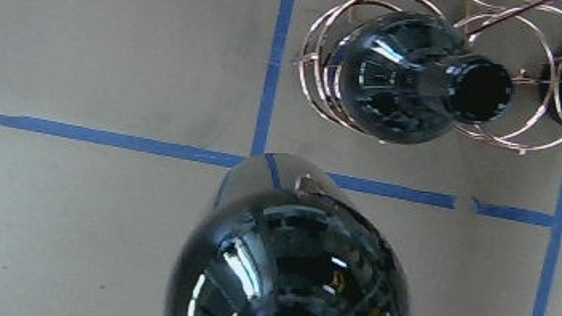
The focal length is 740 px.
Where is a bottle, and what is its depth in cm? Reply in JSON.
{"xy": [414, 79], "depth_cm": 34.6}
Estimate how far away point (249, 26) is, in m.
0.543
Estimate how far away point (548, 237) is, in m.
0.567
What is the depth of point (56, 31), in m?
0.535
